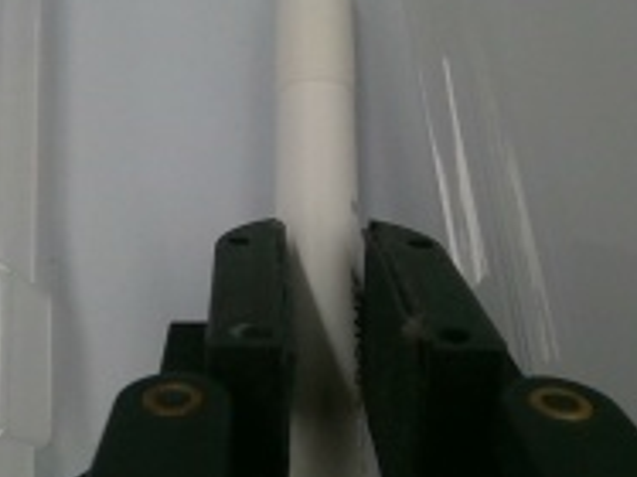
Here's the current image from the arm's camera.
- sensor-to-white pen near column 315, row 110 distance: 3.7 inches
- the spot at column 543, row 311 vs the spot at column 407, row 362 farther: the spot at column 543, row 311
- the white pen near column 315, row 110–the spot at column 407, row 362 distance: 1.4 inches
